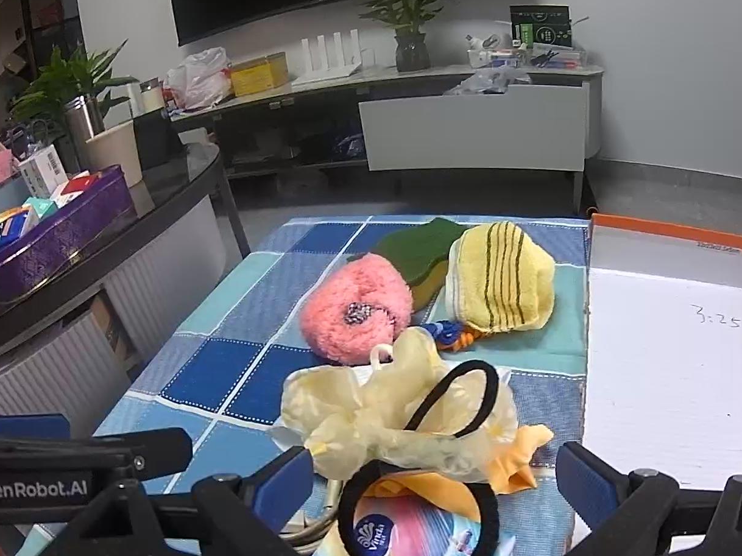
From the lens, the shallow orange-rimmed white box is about 26.4 cm away.
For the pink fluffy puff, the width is 7.5 cm.
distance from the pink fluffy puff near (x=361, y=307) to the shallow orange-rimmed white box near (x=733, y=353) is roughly 25.3 cm
